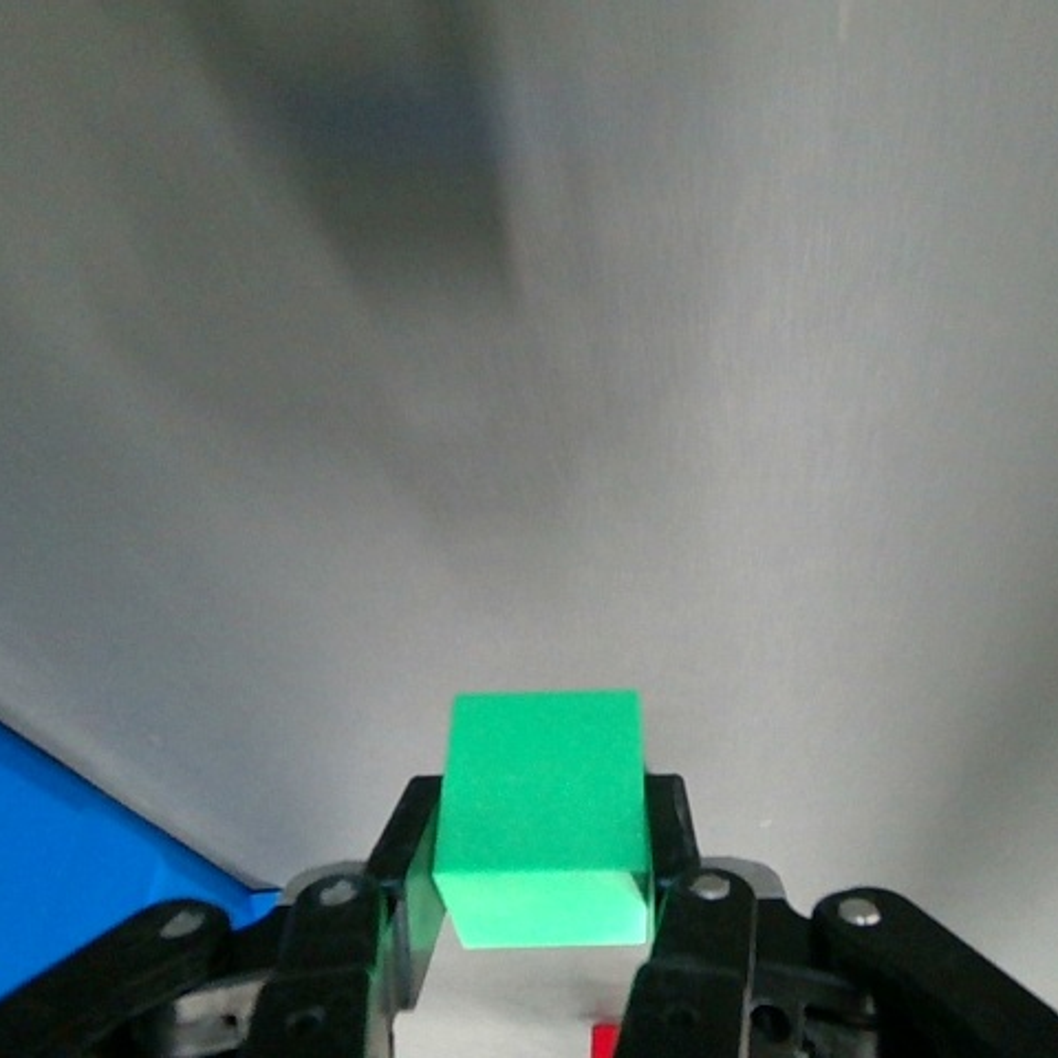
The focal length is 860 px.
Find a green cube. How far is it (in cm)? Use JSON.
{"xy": [543, 825], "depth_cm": 13.9}
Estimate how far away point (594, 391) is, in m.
0.222
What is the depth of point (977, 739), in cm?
36.7
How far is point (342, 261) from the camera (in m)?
0.193
